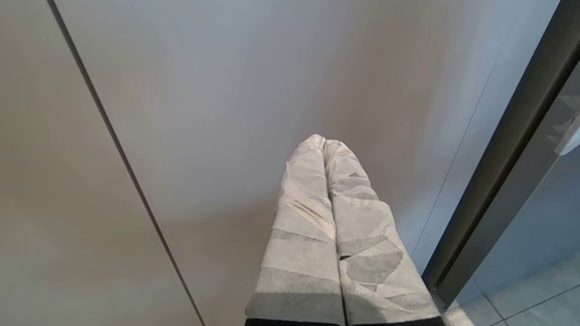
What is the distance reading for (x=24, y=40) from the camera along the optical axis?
0.277 metres

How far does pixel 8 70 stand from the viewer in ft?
0.938

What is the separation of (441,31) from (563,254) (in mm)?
972

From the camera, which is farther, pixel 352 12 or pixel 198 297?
pixel 198 297

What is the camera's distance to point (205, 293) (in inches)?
24.72

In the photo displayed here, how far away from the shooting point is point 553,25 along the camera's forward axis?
1.696 feet

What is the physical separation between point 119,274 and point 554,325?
112.3 cm

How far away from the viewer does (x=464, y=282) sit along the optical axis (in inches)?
37.11

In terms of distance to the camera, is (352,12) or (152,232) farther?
(152,232)

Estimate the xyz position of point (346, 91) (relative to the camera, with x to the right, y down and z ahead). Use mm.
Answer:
(64, -82, 429)

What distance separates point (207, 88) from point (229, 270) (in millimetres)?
349

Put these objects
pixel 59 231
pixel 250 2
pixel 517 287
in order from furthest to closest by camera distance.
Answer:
pixel 517 287, pixel 59 231, pixel 250 2

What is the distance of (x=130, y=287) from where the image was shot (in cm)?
53.8

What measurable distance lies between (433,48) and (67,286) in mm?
554

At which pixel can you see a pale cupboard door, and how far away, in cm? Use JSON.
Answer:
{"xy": [245, 75], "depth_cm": 36.4}

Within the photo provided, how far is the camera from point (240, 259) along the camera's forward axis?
0.593m

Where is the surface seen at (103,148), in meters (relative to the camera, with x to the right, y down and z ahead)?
(-0.182, -0.014, 0.364)

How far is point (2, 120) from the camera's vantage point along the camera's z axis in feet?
1.014
